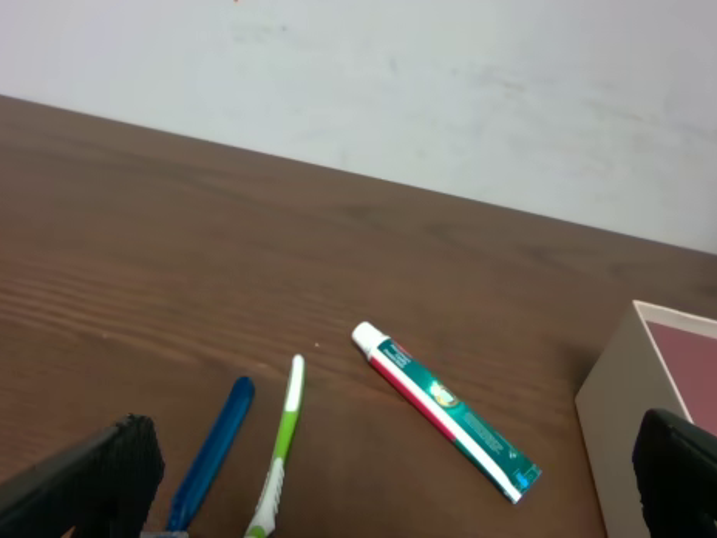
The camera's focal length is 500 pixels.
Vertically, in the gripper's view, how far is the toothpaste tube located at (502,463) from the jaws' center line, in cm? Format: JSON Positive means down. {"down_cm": 15.7}
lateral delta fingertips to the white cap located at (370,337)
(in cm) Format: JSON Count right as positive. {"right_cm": -1.0}
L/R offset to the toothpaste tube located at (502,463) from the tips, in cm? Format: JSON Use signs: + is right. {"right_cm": 6.7}
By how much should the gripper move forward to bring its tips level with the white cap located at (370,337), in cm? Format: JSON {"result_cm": 21.2}
